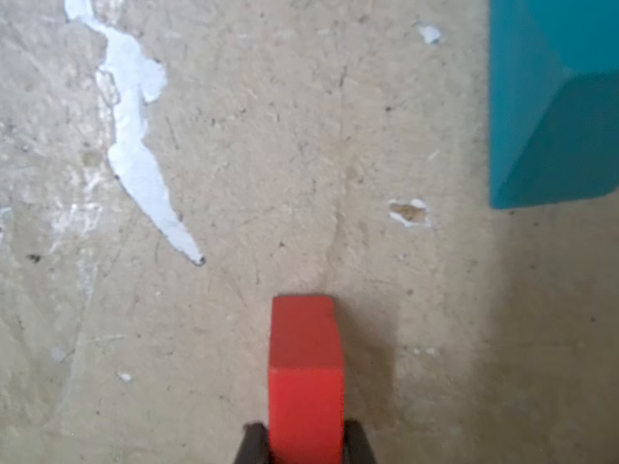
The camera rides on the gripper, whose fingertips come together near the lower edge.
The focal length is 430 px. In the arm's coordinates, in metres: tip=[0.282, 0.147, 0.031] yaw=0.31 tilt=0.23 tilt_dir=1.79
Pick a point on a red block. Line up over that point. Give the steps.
Red block: at (305, 341)
Going straight down, the gripper lands at: (290, 386)
Error right in the picture ~ 0.002 m
Error up in the picture ~ 0.026 m
Picture right, in the arm's axes = (cos(yaw), sin(yaw)) = (cos(0.31), sin(0.31)) = (0.952, 0.305)
Picture up, in the arm's axes = (-sin(yaw), cos(yaw)) = (-0.305, 0.952)
Move = error right * picture right + error up * picture up = 0.002 * (0.952, 0.305) + 0.026 * (-0.305, 0.952) = (-0.006, 0.025) m
Target = tip + move = (0.282, 0.147) + (-0.006, 0.025) = (0.276, 0.172) m
Length of the move = sqrt((-0.006)**2 + 0.025**2) = 0.026 m
Lined up to begin with (within 0.02 m)? 0.026 >= 0.02, so no
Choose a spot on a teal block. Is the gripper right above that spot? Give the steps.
Teal block: at (613, 45)
Going straight down, the gripper lands at: (290, 386)
Error right in the picture ~ 0.054 m
Error up in the picture ~ 0.079 m
Picture right, in the arm's axes = (cos(yaw), sin(yaw)) = (cos(0.31), sin(0.31)) = (0.952, 0.305)
Picture up, in the arm's axes = (-sin(yaw), cos(yaw)) = (-0.305, 0.952)
Move = error right * picture right + error up * picture up = 0.054 * (0.952, 0.305) + 0.079 * (-0.305, 0.952) = (0.027, 0.092) m
Target = tip + move = (0.282, 0.147) + (0.027, 0.092) = (0.309, 0.239) m
Length of the move = sqrt(0.027**2 + 0.092**2) = 0.096 m
Lined up (within 0.02 m)? 0.096 >= 0.02, so no
